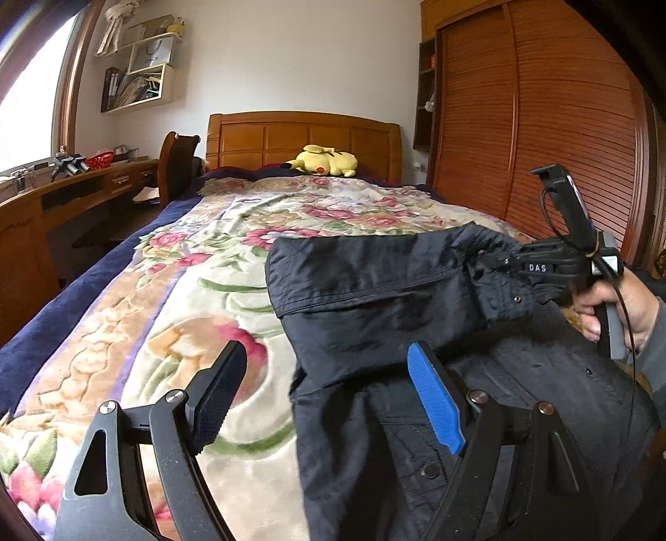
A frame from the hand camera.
> Which one is closer up, the spot at pixel (380, 85) or the spot at pixel (270, 442)?
spot at pixel (270, 442)
> From where the camera stands, is the spot at pixel (376, 209) or the spot at pixel (125, 247) closer?
spot at pixel (125, 247)
> Relative to the camera, is the spot at pixel (496, 177) farther off than the spot at pixel (152, 328)? (Y/N)
Y
